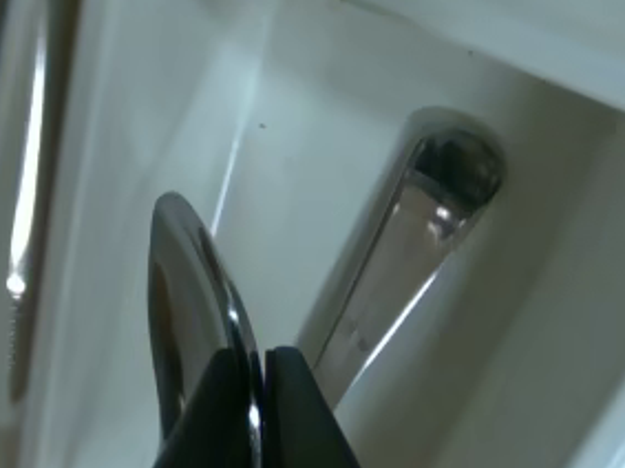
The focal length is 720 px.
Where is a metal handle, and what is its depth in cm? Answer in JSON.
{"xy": [442, 184], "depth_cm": 15.4}
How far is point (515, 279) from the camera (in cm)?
15.3
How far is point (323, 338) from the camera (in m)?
0.182
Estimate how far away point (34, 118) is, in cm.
20.1
